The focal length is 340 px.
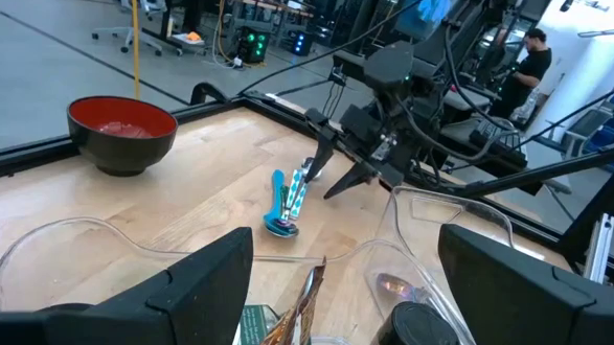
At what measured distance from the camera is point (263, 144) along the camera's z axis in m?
0.618

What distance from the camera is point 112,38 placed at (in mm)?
3679

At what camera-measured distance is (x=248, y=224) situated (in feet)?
1.345

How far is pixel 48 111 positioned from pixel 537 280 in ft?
8.477

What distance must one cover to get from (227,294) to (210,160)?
44.5 centimetres

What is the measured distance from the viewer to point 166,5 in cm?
363.1

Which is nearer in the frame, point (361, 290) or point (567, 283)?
point (567, 283)

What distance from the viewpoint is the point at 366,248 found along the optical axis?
446 millimetres

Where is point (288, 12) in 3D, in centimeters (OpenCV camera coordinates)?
(-26.4, -225.2, 477.2)

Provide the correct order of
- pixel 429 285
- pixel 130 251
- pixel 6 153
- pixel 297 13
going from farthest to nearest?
pixel 297 13 > pixel 429 285 > pixel 6 153 > pixel 130 251

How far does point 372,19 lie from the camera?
1068 millimetres

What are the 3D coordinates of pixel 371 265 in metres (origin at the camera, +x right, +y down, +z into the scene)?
(0.081, 0.115, 0.418)

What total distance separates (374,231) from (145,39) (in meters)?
4.022

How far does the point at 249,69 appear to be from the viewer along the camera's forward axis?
14.188ft

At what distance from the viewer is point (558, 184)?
0.788 m

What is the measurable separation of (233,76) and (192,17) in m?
0.870

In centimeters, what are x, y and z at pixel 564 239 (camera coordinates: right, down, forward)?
(49.1, 12.9, 63.0)

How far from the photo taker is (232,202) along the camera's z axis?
0.438m

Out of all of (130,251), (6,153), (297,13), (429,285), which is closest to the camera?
(130,251)

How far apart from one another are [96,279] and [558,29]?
18.126 feet

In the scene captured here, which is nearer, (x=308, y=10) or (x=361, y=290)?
(x=361, y=290)

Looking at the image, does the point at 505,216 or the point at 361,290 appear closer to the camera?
the point at 361,290

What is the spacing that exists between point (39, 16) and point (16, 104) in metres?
2.167
